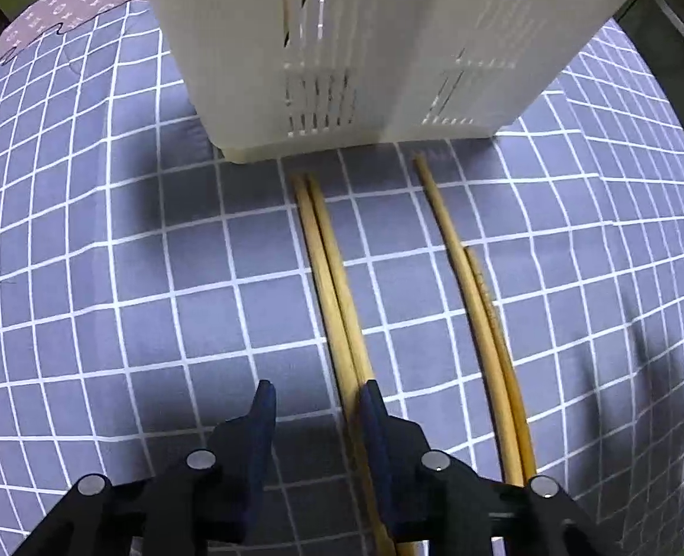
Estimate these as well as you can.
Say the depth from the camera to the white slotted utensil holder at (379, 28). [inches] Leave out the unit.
3.2
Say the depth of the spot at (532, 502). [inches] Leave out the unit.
2.4
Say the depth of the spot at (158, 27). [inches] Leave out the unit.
6.3
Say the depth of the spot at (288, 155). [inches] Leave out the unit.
5.9
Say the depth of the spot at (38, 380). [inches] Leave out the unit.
4.7
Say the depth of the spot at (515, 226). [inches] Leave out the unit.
6.1
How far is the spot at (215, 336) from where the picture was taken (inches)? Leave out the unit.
5.2
